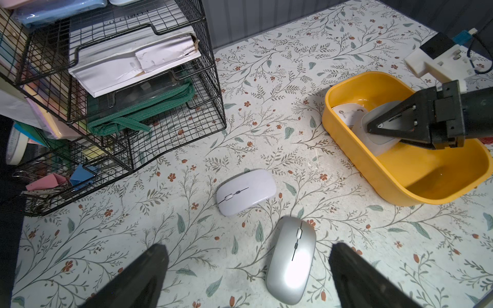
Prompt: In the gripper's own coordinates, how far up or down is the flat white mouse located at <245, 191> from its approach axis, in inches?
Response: down 4.1 in

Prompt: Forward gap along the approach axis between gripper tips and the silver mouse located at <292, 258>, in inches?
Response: 3.9 in

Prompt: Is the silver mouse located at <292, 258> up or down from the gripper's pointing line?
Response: down

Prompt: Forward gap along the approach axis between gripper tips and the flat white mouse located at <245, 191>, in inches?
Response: 7.1 in

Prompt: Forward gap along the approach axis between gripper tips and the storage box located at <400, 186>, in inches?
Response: 5.4 in

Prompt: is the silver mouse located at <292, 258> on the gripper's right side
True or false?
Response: true

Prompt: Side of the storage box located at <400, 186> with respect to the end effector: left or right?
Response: right

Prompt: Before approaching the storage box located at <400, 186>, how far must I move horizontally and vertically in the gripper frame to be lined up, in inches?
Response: right 8.7 in, down 2.5 in

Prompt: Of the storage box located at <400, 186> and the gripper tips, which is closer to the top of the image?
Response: the storage box located at <400, 186>

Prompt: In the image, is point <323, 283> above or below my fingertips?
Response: below

